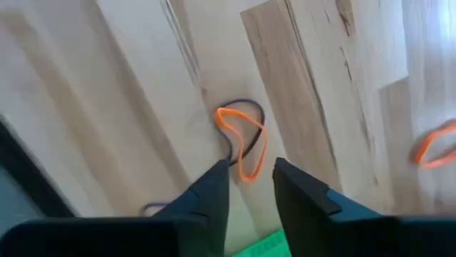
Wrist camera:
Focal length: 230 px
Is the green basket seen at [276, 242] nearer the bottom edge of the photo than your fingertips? yes
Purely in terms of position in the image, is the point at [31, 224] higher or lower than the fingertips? lower
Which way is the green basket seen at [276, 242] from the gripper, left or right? right
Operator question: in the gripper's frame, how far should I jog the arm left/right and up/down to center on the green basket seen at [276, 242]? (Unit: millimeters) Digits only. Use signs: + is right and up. (31, -122)
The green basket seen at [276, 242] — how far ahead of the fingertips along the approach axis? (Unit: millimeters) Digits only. 71
